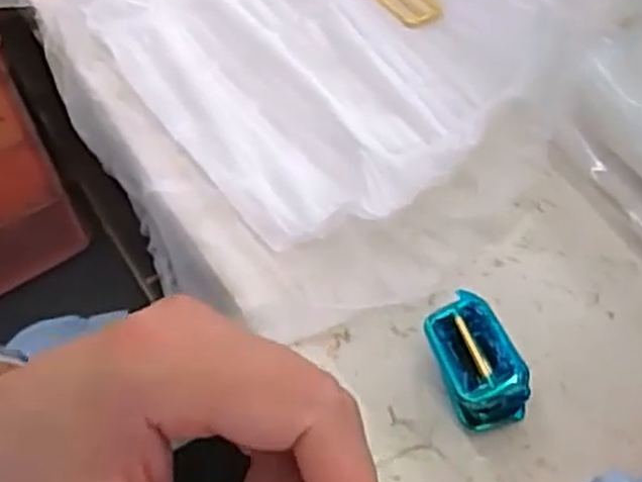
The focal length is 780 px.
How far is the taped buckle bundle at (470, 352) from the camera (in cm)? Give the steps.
Endpoints: (457, 290), (509, 423)
Actual size ≈ 6.4 cm
Size in pixels = √((509 − 457)² + (423 − 290)²) = 143 px
Depth = focal length × actual size / size in pixels = 780 × 6.4 / 143 = 34.9 cm
